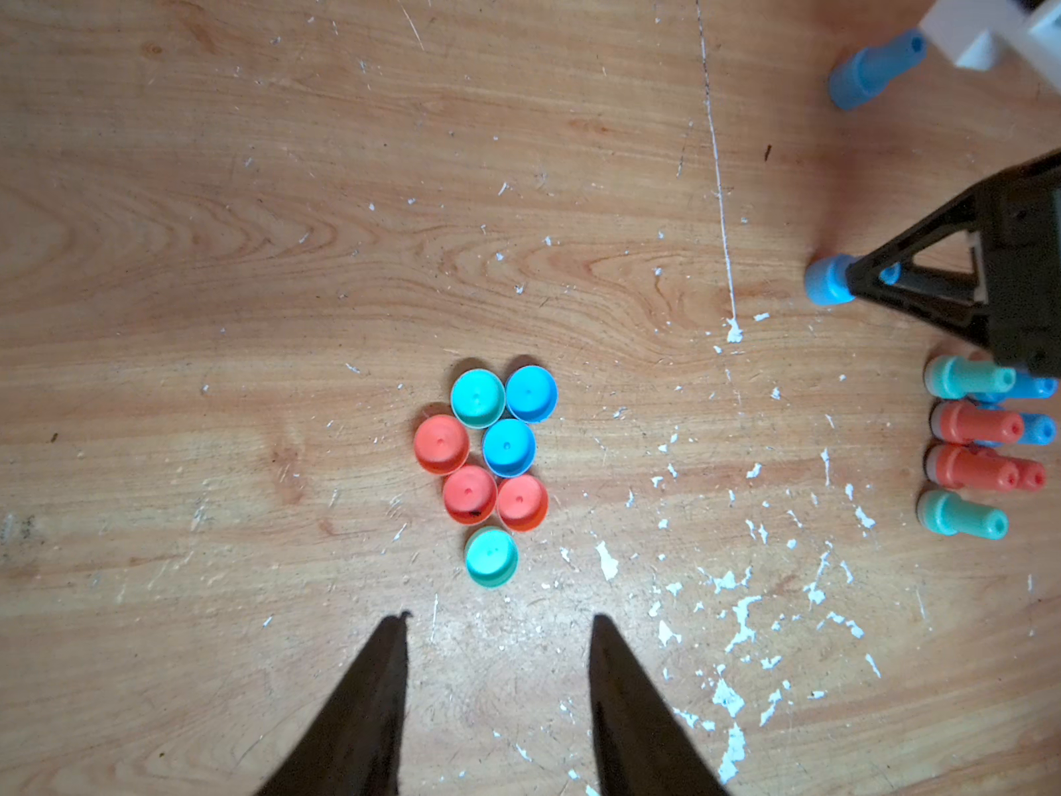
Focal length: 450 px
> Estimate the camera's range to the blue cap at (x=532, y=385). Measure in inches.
8.8 inches
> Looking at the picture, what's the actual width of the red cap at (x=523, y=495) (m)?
0.026 metres
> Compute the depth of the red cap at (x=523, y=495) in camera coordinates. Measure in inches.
8.8 inches
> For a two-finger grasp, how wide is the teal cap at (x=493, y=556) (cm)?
2.7 centimetres
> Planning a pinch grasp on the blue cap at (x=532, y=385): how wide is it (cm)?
2.6 centimetres
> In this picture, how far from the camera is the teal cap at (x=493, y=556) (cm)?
21.9 centimetres
